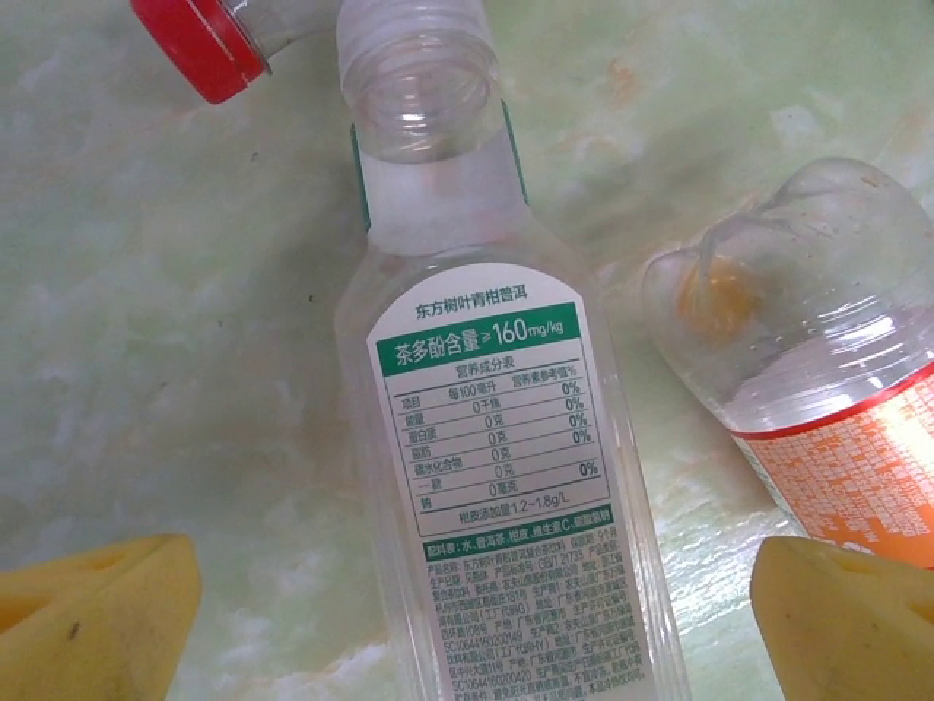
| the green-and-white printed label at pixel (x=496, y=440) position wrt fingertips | 0.4 cm to the right; 0.4 cm up; 1.9 cm forward |
